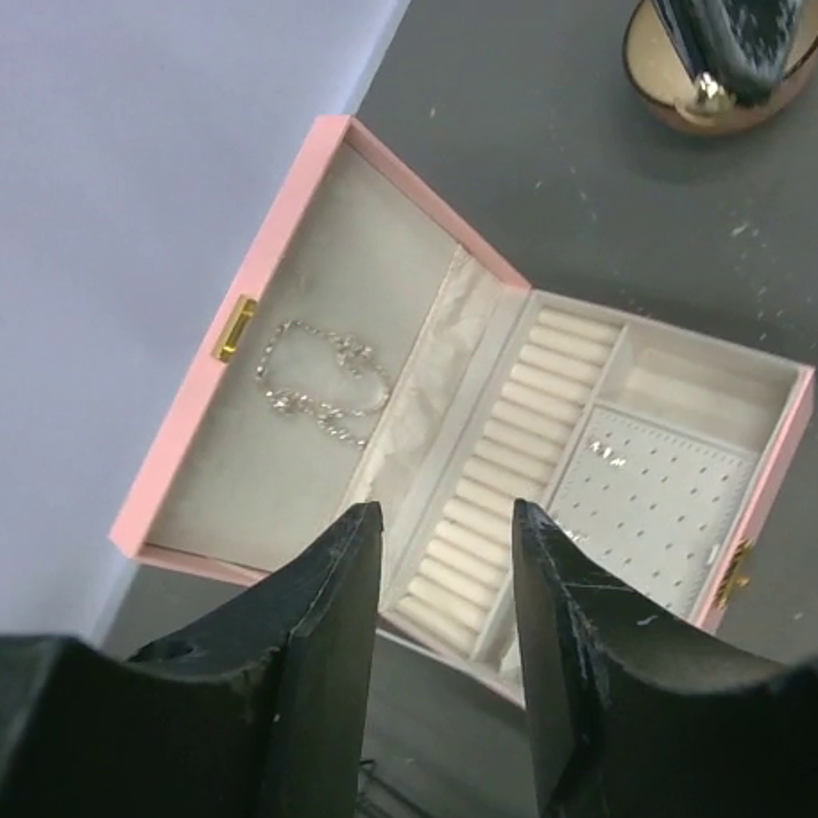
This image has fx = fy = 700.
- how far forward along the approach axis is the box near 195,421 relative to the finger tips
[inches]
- That'd be 4.9 inches.
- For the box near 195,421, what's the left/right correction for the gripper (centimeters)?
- 11.2 centimeters left or so.
